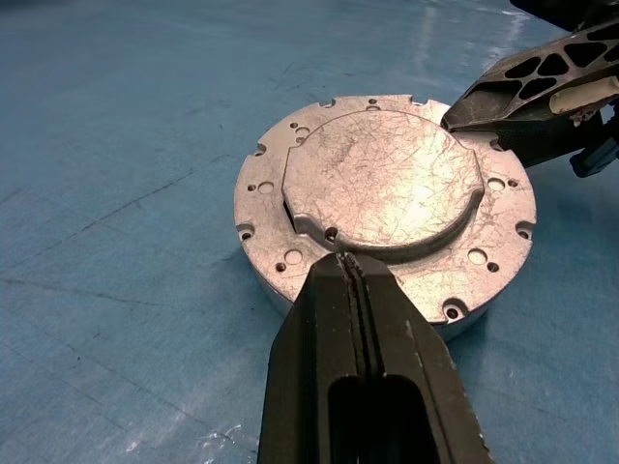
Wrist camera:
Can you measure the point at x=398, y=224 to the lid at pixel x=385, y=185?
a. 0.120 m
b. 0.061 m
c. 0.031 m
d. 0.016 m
d
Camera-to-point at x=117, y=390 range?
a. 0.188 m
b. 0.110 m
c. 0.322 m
b
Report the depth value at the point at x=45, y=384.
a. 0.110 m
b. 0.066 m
a
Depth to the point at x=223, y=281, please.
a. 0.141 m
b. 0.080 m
a
